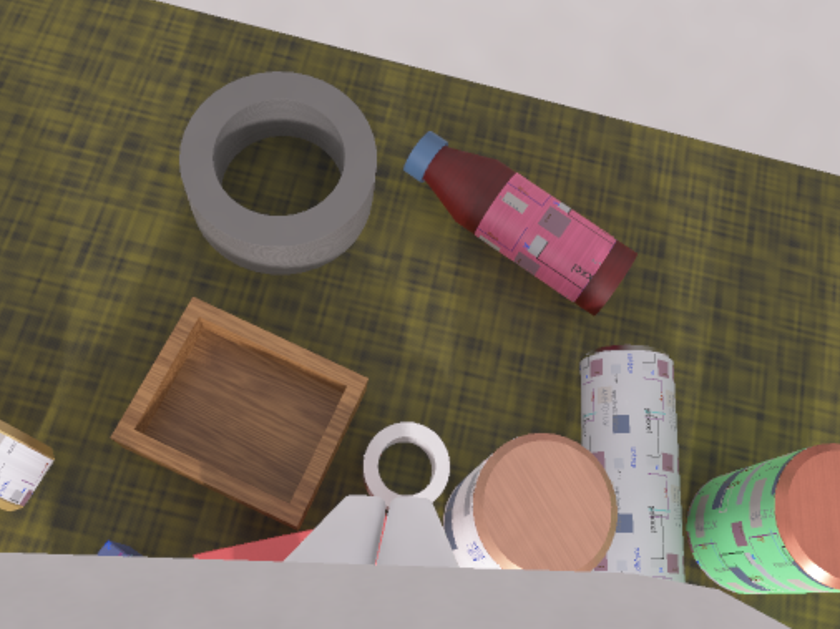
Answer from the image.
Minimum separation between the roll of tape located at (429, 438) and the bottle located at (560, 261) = 113 millimeters
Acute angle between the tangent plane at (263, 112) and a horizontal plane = 90°
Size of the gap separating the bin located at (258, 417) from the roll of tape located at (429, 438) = 15 millimeters
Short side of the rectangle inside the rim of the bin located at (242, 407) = 69 millimeters
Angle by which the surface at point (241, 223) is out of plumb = 90°
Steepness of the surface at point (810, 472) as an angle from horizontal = 1°
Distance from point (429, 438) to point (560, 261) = 127 millimeters
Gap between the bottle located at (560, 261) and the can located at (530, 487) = 100 millimeters
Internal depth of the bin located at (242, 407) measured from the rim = 24 millimeters
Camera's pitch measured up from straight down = 17°
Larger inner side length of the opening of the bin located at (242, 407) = 91 millimeters
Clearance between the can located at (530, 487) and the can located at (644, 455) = 9 millimeters
